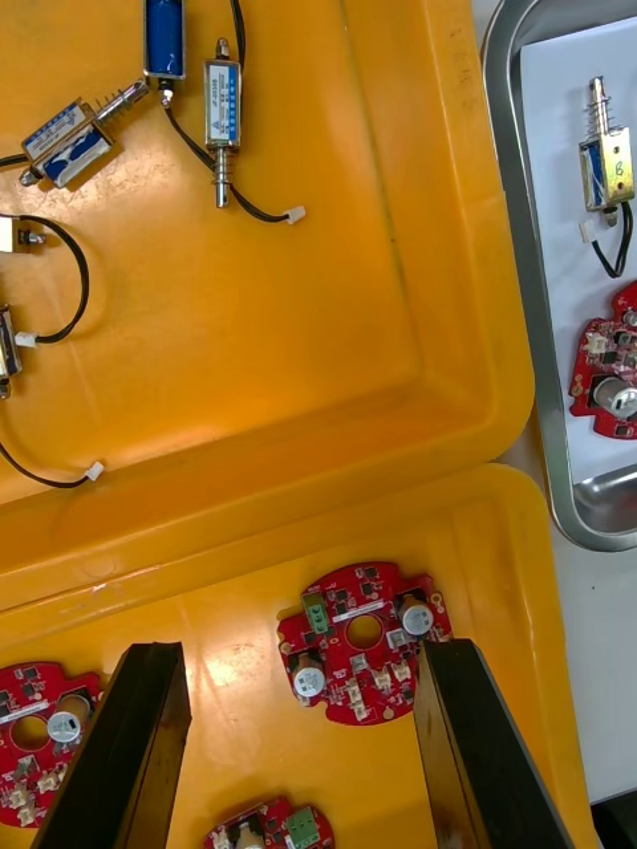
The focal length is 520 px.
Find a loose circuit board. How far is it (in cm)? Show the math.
Location: (358, 642)
Endpoints: (326, 702), (398, 568)
Span in the image = sqrt((398 - 326)^2 + (702 - 568)^2) = 152 px
Real span: about 8.3 cm
Distance from the camera = focal length * real span / span in the image = 520 * 8.3 / 152 = 28.4 cm
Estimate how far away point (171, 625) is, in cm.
27.1
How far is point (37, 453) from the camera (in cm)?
24.0
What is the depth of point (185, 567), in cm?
19.3
